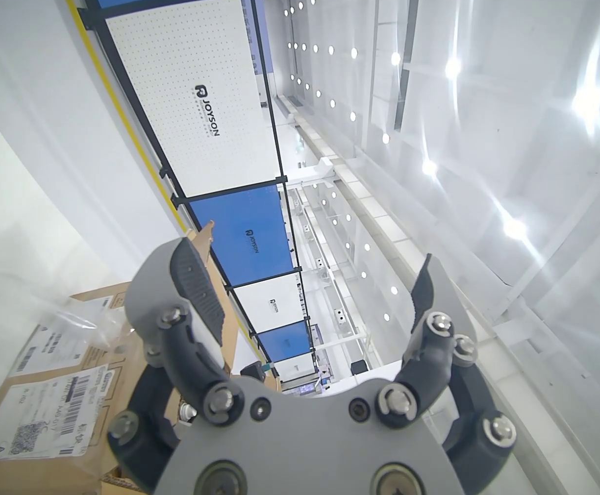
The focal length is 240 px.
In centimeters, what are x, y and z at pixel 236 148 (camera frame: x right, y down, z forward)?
(-61.5, -96.5, 226.5)

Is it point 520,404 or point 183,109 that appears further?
point 520,404

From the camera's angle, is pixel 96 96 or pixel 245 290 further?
pixel 245 290

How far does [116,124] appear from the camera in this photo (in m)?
1.696

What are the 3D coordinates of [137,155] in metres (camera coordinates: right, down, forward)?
(-1.341, -0.758, 1.907)

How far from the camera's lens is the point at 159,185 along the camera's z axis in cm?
220.0

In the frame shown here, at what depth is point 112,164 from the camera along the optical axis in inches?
61.85

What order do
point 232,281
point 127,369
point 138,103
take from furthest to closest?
1. point 232,281
2. point 138,103
3. point 127,369

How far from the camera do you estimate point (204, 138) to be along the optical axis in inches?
84.47

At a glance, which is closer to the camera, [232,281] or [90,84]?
[90,84]

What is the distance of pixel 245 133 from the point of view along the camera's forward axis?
2187 mm

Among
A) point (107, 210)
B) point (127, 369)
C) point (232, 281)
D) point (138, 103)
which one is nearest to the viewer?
point (127, 369)

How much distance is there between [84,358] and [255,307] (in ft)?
12.439

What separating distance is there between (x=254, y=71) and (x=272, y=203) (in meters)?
1.279

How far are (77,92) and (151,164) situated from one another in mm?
816

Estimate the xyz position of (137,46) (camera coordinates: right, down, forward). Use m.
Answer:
(-1.191, -1.466, 1.616)

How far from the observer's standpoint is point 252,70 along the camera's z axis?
1.877 m

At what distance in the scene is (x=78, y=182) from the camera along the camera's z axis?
4.042ft

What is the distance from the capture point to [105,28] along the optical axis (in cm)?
150.7

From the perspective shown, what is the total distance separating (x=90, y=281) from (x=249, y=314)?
12.386 ft

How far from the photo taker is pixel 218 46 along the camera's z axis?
1.723 meters

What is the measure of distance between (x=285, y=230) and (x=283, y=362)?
11.472ft

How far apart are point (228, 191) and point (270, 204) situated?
0.493 meters
